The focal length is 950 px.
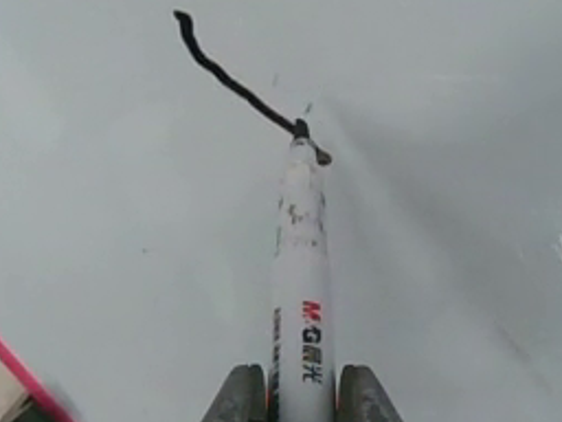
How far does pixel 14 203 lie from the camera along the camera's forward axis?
9.94 inches

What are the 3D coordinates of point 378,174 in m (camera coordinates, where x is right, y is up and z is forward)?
(0.020, 0.007, 0.192)

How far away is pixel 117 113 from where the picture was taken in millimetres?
219

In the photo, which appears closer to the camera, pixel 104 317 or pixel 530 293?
pixel 530 293

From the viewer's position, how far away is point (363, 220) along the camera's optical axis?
199mm

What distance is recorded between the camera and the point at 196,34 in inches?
7.77

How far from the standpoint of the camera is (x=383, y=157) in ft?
0.620

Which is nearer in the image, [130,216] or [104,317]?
[130,216]

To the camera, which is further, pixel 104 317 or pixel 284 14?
pixel 104 317

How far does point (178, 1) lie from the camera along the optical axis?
0.196 m

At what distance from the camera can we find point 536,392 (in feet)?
0.647

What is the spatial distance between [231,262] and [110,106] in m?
0.045

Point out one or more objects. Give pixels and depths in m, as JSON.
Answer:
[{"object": "whiteboard", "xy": [462, 317], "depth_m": 0.198}]

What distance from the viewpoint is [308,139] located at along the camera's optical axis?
196 millimetres

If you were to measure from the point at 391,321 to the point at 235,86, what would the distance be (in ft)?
0.200

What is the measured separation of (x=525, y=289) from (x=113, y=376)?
0.130 meters

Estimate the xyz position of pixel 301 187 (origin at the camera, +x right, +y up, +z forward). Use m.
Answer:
(0.004, 0.004, 0.166)
